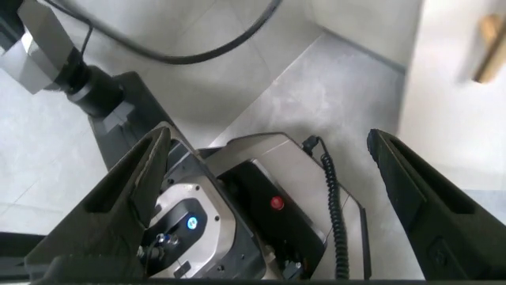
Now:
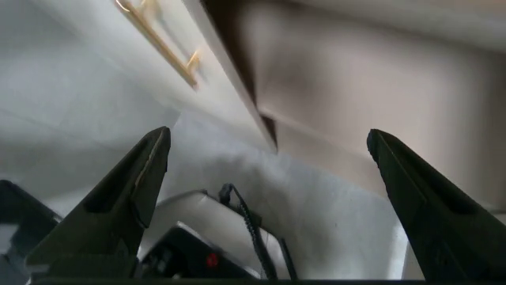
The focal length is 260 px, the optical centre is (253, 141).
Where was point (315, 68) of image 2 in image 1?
out of view
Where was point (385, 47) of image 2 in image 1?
out of view
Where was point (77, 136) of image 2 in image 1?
[236, 14]
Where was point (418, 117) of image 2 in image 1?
out of view
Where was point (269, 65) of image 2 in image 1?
out of view
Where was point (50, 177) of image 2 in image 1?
[205, 46]
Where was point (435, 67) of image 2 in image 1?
out of view
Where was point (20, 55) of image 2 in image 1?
out of view
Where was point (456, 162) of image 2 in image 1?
out of view
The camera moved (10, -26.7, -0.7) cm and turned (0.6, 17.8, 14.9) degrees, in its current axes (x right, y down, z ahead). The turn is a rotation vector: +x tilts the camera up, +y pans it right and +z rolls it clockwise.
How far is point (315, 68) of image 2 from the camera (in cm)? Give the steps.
Match in image 1: out of view, so can't triangulate
Depth by eye ≈ 47.4 cm
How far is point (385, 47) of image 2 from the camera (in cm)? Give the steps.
Match in image 1: out of view, so can't triangulate
Depth by eye ≈ 45.3 cm
